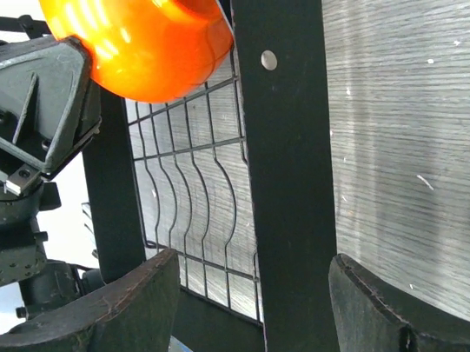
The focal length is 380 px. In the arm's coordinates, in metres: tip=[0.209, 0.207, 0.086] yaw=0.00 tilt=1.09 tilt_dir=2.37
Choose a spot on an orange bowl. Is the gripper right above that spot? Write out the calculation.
Orange bowl: pixel (156, 43)
Spot straight below the gripper: (373, 231)
Gap right in the picture ≈ -0.077 m
Gap up in the picture ≈ 0.093 m
Picture right, in the arm's axes = (cos(yaw), sin(yaw)) = (cos(0.00), sin(0.00)) = (1.000, 0.000)
Picture up, in the arm's axes = (-sin(yaw), cos(yaw)) = (0.000, 1.000)
Move = gap right * picture right + gap up * picture up = -0.077 * (1.000, 0.000) + 0.093 * (0.000, 1.000) = (-0.077, 0.093) m
Target = tip + move = (0.209, 0.207) + (-0.077, 0.093) = (0.132, 0.300) m
Length of the move = sqrt((-0.077)^2 + 0.093^2) = 0.121 m
Lined up (within 0.02 m)? 0.121 >= 0.02, so no
